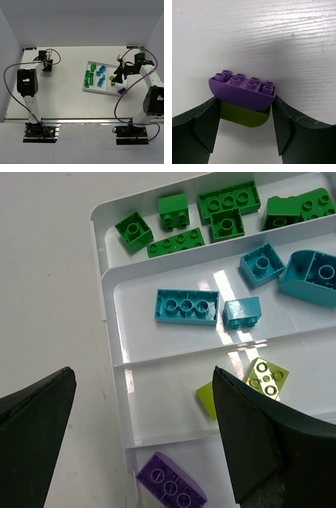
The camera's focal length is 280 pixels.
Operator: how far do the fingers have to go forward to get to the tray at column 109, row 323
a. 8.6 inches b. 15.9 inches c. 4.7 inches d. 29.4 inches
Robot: c. 4.7 inches
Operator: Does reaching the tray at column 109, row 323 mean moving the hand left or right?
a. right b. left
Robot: b. left
